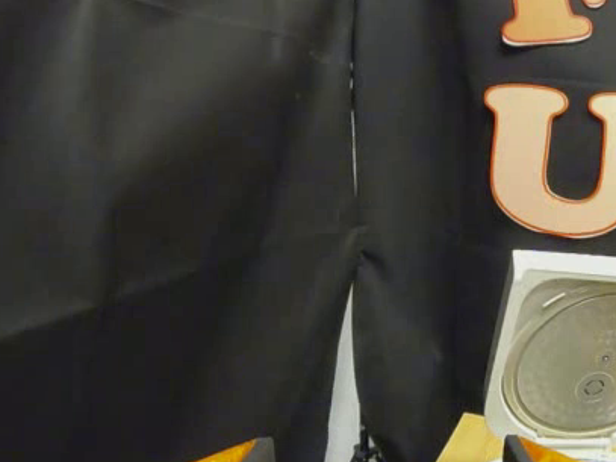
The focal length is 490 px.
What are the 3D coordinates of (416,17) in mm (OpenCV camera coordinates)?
(218, -531, 941)

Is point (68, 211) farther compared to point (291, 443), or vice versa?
point (291, 443)

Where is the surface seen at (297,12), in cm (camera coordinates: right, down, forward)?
(-3.4, -45.6, 81.5)

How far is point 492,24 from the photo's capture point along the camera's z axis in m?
0.848

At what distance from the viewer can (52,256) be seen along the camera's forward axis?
0.452 meters

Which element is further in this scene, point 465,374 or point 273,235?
point 465,374

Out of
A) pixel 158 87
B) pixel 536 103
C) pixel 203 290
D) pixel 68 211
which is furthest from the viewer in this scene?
pixel 536 103

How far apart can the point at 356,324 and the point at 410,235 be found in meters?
0.266

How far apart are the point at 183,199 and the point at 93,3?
0.305 metres

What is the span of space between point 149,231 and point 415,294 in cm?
63.6

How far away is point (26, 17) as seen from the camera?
14.89 inches

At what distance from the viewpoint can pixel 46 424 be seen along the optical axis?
1.452ft

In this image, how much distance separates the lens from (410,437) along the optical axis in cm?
107.2

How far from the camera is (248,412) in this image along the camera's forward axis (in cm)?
79.2

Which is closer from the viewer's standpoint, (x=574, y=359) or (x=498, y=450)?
(x=574, y=359)

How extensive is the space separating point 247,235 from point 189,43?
34.1cm

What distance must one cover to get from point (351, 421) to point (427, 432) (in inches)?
8.09

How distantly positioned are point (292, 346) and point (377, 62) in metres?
0.686

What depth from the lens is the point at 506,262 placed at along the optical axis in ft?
2.946

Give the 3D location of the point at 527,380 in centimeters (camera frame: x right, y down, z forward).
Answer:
(22.3, 17.8, 44.1)

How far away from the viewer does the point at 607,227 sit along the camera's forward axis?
759 millimetres

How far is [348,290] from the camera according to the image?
3.419 ft

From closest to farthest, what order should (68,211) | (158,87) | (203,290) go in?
1. (68,211)
2. (158,87)
3. (203,290)
